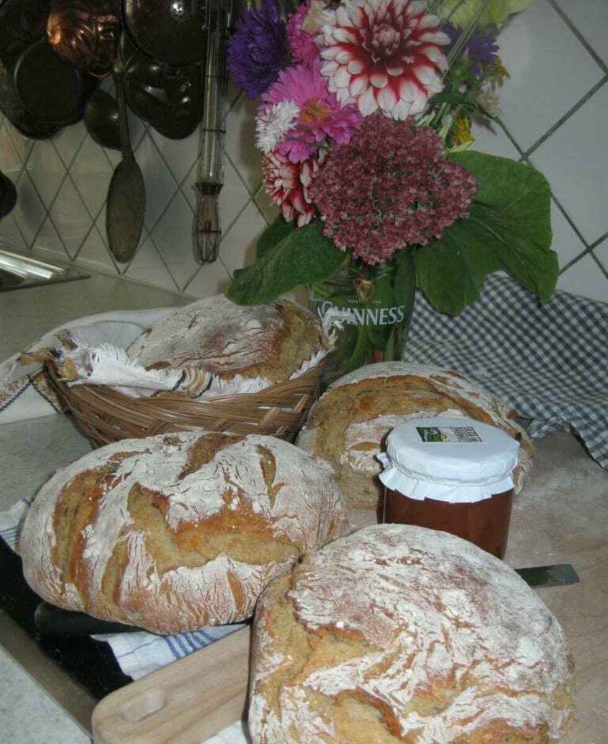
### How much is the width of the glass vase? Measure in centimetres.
That'd be about 9.5 centimeters.

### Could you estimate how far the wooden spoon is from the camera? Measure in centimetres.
Depth: 164.8 centimeters.

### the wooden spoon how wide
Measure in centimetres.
Maybe 5.2 centimeters.

